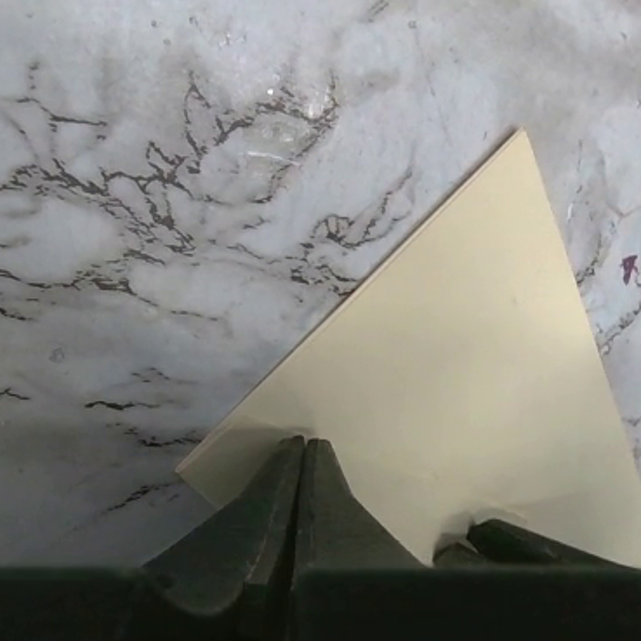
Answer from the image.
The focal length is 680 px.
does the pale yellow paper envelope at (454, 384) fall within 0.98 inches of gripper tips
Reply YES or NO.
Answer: NO
